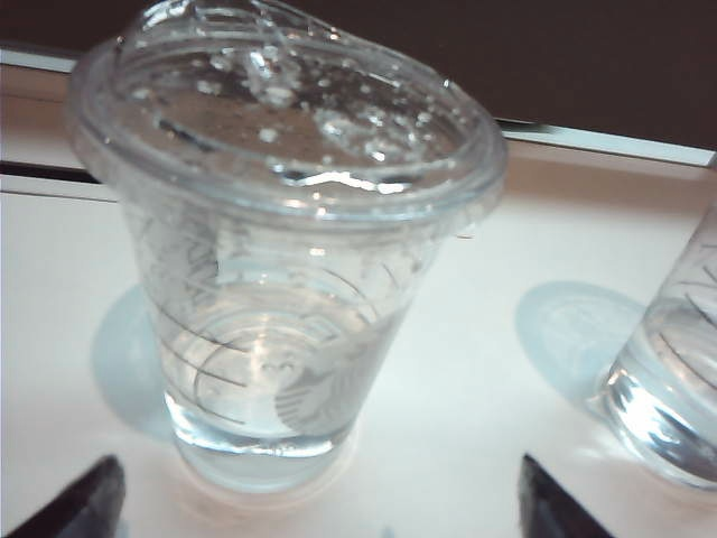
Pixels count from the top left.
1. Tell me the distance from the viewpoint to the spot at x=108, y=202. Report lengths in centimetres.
26.9 centimetres
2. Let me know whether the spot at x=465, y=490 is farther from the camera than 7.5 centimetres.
yes
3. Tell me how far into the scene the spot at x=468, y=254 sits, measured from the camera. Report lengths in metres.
0.300 metres
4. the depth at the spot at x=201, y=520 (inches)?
6.2 inches
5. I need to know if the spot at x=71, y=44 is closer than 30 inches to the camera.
yes
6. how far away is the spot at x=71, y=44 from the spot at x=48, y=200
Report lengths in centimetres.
16.1 centimetres
